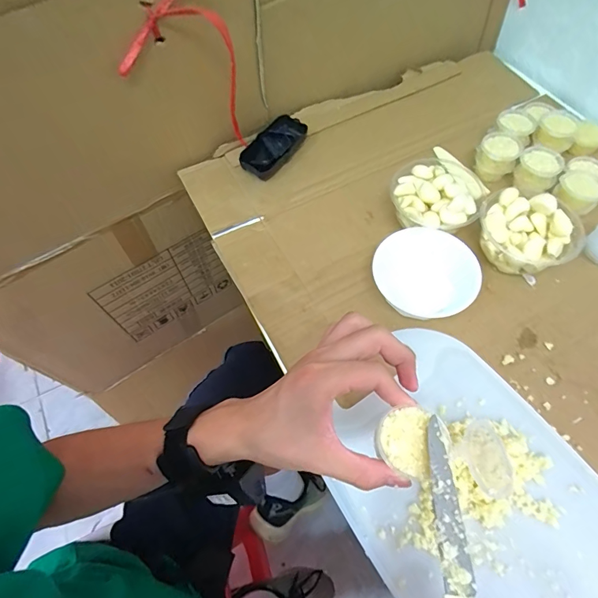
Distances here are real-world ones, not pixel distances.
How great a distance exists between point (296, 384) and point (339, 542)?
2.880ft

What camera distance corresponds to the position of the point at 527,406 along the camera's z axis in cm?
39.6

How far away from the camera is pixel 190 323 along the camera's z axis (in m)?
0.951

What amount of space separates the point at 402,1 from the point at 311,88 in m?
0.165

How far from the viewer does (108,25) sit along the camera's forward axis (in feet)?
1.250

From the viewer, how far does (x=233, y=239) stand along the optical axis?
0.512m

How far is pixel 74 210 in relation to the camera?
52.9cm

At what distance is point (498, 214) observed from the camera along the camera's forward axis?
0.455 meters

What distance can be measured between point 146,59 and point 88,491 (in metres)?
0.427

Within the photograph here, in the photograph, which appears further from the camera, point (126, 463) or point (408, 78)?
point (408, 78)

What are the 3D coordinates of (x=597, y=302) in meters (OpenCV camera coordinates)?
(0.340, 0.004, 0.451)

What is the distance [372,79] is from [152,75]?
0.348 meters

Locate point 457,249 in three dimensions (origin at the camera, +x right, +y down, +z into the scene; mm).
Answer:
(174, -55, 436)

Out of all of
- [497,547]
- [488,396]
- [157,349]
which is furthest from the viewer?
[157,349]

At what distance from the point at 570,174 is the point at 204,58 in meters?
0.462

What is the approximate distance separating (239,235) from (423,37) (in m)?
0.430

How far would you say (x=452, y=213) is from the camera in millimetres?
450

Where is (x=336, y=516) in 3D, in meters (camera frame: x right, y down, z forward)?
(0.094, 0.551, 1.002)

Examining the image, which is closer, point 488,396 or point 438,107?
point 488,396

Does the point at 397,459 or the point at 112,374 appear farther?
the point at 112,374

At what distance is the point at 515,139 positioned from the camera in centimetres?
52.2

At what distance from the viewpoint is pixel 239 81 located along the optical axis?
20.42 inches

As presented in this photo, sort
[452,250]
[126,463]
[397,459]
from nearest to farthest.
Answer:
[397,459], [126,463], [452,250]
